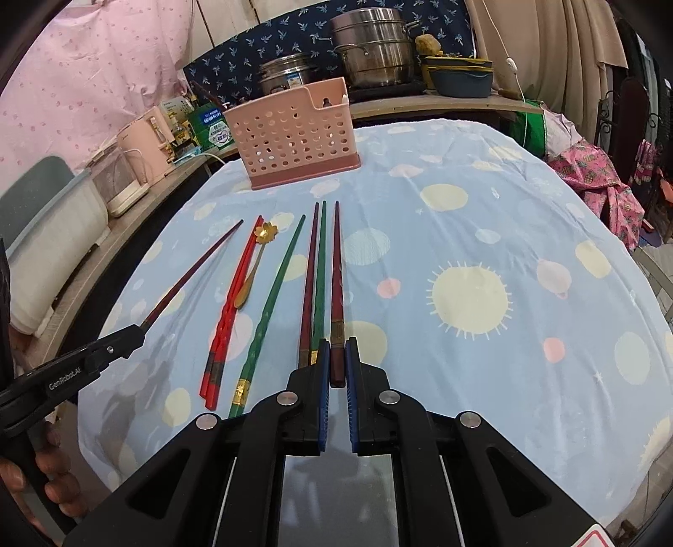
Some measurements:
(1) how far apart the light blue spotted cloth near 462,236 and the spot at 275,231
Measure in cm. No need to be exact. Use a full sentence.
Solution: The 3D distance between the light blue spotted cloth near 462,236 and the spot at 275,231 comes to 20 cm.
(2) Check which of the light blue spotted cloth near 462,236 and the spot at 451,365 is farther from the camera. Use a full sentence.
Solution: Measured from the camera, the farther of the light blue spotted cloth near 462,236 and the spot at 451,365 is the light blue spotted cloth near 462,236.
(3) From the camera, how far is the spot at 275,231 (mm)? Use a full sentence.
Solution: The camera sees the spot at 275,231 at a depth of 289 mm.
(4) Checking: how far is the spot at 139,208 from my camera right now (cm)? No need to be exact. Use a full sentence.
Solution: Relative to the camera, the spot at 139,208 sits at a depth of 48 cm.
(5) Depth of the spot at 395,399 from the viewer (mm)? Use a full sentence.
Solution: From the lens, the spot at 395,399 is about 73 mm away.
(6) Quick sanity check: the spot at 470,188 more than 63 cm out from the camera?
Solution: Nope.
